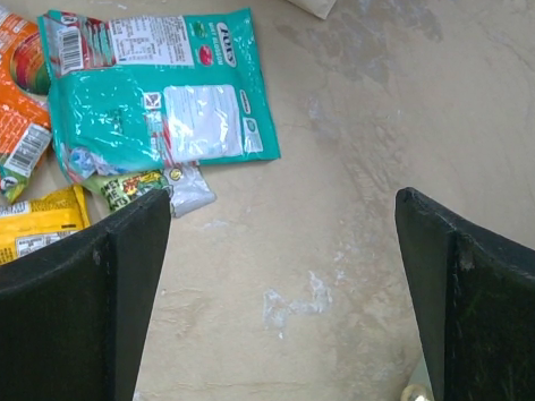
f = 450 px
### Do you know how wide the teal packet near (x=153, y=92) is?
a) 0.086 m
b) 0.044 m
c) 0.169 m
c

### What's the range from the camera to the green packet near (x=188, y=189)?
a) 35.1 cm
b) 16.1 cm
a

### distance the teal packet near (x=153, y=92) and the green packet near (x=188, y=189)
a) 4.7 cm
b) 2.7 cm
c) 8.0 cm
c

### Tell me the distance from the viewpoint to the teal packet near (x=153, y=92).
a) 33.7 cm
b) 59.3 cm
a

